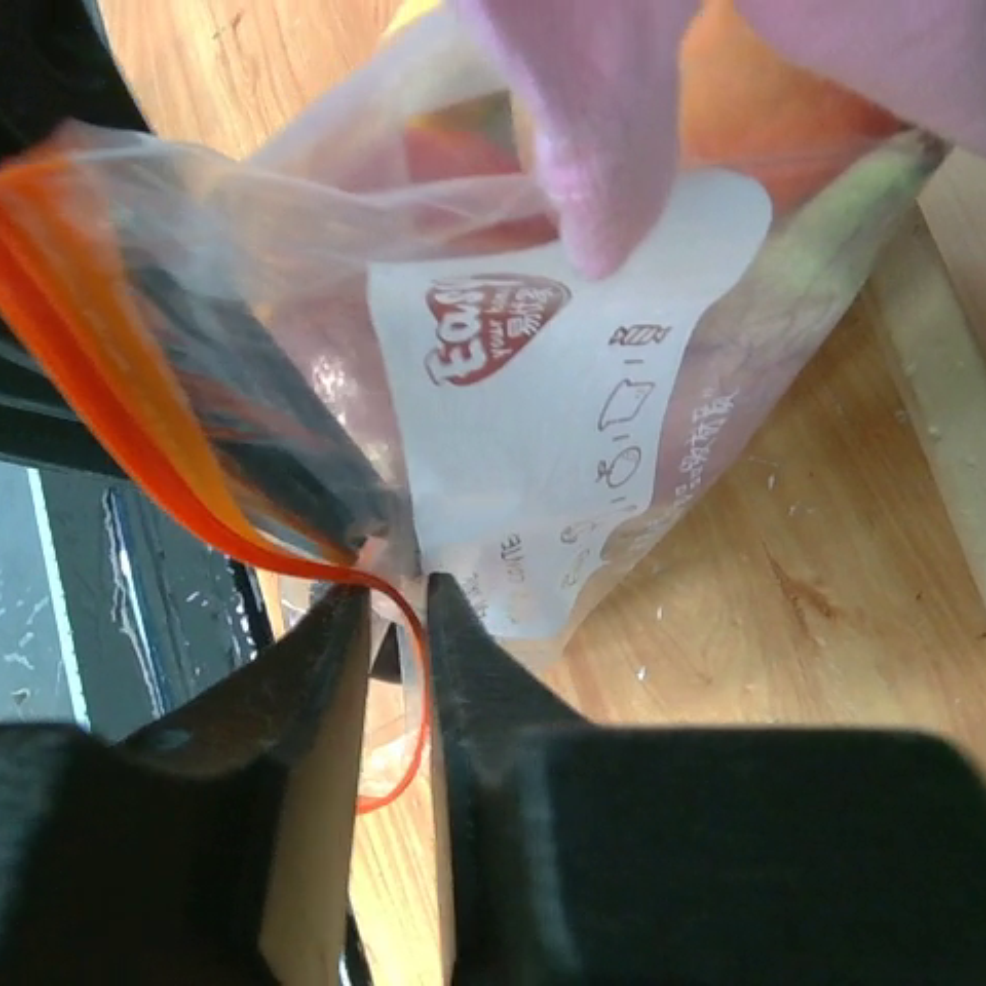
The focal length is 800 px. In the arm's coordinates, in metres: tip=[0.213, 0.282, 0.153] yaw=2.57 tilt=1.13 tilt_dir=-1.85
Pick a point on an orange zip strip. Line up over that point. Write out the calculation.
Orange zip strip: at (161, 457)
Spot straight below the gripper: (626, 611)
Error right in the image ≈ 0.004 m
Error up in the image ≈ 0.014 m
Image right, in the arm's axes = (cos(yaw), sin(yaw)) = (cos(2.57), sin(2.57)) = (-0.841, 0.541)
Image up, in the arm's axes = (-sin(yaw), cos(yaw)) = (-0.541, -0.841)
Move = error right × image right + error up × image up = 0.004 × (-0.841, 0.541) + 0.014 × (-0.541, -0.841) = (-0.011, -0.010) m
Goal = tip + move = (0.213, 0.282) + (-0.011, -0.010) = (0.202, 0.272) m
Distance to move = √((-0.011)² + (-0.010)²) = 0.015 m
Lined up to begin with (within 0.02 m)? 0.015 < 0.02, so yes
